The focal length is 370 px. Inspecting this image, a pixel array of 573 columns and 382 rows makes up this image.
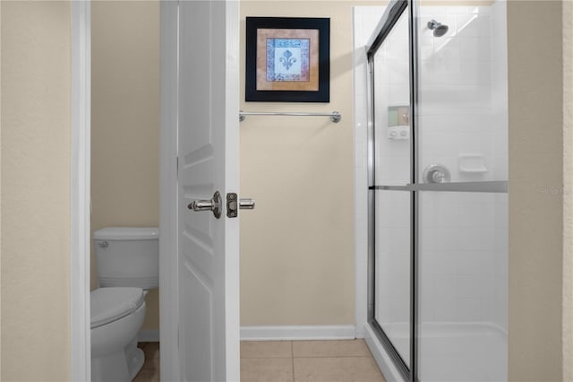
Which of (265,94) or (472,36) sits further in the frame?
(265,94)

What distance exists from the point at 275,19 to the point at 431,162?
4.26 feet

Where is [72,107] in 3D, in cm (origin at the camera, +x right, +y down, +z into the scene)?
(-50, -19, 85)

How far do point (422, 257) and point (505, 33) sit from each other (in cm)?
83

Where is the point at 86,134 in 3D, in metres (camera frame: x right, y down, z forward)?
(-0.48, -0.14, 0.88)

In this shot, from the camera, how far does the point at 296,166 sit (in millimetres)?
2146

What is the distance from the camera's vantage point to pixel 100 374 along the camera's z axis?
5.01 feet

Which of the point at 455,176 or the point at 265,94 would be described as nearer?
the point at 455,176

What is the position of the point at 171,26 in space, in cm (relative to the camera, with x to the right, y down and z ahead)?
(-46, -66, 148)

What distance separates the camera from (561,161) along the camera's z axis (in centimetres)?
53

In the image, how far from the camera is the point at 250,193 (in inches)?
84.2

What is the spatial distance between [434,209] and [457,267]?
0.23 metres

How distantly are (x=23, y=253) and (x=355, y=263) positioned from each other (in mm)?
1734

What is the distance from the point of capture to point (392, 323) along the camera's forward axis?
1.81 m

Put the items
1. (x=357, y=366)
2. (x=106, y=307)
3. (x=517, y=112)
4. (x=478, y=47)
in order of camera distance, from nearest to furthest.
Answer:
(x=517, y=112) → (x=478, y=47) → (x=106, y=307) → (x=357, y=366)

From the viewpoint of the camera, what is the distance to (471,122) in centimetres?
126

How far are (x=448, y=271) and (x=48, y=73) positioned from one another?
139cm

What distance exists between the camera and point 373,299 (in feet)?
6.95

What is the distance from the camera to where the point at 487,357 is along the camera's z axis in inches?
49.8

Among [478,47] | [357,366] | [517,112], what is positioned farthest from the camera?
[357,366]

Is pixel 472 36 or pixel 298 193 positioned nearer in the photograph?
pixel 472 36

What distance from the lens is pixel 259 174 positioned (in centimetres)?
214

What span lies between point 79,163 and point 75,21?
0.33m
